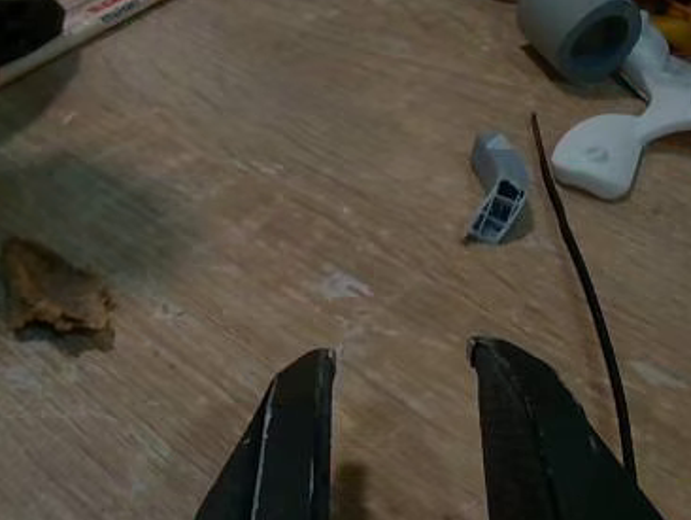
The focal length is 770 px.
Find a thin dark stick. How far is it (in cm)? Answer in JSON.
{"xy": [546, 176], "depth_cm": 19.3}
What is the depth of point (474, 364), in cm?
11.7
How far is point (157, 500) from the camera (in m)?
0.12
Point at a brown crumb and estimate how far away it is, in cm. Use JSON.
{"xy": [61, 295], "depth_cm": 14.6}
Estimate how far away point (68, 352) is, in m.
0.14
